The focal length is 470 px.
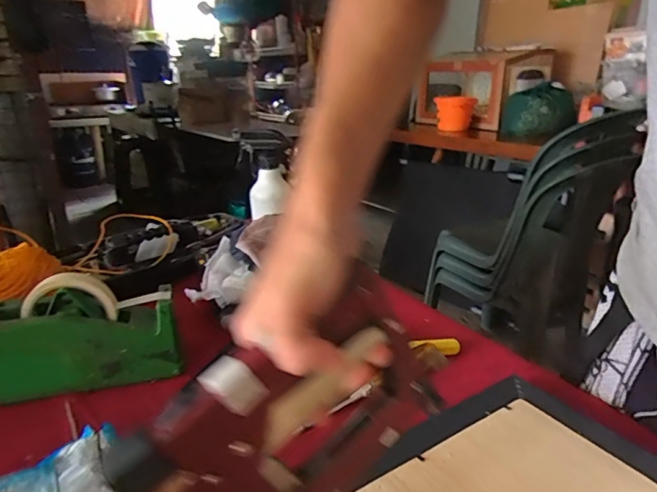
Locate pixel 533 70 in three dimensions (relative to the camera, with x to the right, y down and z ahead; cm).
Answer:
(108.5, -92.7, 254.0)

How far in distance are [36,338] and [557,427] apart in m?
0.517

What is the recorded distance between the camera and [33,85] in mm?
1906

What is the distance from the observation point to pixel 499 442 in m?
0.415

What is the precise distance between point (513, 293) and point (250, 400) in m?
1.432

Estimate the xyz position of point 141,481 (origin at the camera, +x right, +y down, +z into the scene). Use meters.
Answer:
(-0.088, 0.110, 0.217)

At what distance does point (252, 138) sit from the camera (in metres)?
0.726

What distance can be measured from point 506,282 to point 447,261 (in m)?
0.218

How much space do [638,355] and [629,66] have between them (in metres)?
2.072

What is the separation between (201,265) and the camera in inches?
28.97

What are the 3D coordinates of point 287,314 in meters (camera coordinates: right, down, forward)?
(-0.020, 0.033, 0.229)

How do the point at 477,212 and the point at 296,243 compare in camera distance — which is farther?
the point at 477,212

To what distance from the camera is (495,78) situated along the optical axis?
93.97 inches

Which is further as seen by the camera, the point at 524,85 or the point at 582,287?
the point at 524,85

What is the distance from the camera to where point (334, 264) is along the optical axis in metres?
0.246

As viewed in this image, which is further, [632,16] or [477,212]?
[477,212]

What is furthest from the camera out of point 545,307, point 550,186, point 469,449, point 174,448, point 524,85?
point 524,85

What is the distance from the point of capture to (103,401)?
0.518 metres

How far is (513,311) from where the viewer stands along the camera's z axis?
5.157ft

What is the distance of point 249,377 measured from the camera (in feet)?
0.776

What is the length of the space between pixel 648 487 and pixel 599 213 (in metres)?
1.251

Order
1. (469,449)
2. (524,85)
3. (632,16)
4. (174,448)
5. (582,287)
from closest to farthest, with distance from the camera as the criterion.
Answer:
(174,448)
(469,449)
(582,287)
(632,16)
(524,85)

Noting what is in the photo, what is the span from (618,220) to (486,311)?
624 millimetres
